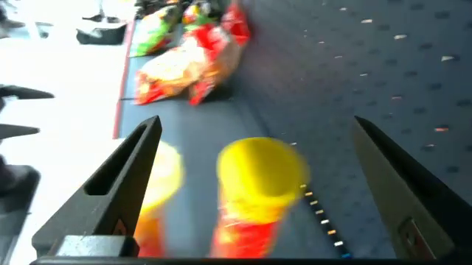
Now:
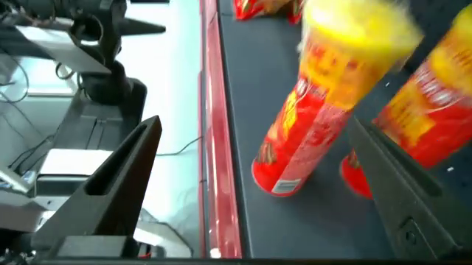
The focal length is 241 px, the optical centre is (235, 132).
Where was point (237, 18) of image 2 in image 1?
[138, 103]
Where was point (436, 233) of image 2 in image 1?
on the gripper
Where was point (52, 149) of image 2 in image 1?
out of view
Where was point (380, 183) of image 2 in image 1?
on the gripper
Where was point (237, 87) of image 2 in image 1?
hidden
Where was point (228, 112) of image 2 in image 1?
hidden
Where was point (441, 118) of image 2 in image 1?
[238, 228]
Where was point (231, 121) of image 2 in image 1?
hidden
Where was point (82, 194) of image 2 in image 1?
on the gripper
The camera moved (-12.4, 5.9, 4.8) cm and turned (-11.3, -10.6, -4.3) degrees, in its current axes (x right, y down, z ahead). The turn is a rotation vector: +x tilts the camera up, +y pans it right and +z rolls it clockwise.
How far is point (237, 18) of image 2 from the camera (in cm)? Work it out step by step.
Same point in image 1: (138, 103)
Lens distortion: small
Without the rotation = (138, 103) rotated by (11.3, 10.6, 4.3) degrees = (188, 50)
Parallax in x = 188 - 237 = -49 px
Pixels from centre = 188 - 235 = -47 px
Depth = (focal length * move right - pixels from centre * move ahead) / parallax = (241 * (-12.4) - (-47) * 4.8) / (-49) = (-2988.4 - (-225.6)) / (-49) = -2762.8 / (-49) = 56.4 cm
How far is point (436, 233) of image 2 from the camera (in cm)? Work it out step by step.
Same point in image 1: it moves with the camera, so can't triangulate
Depth by eye ≈ 6.8 cm
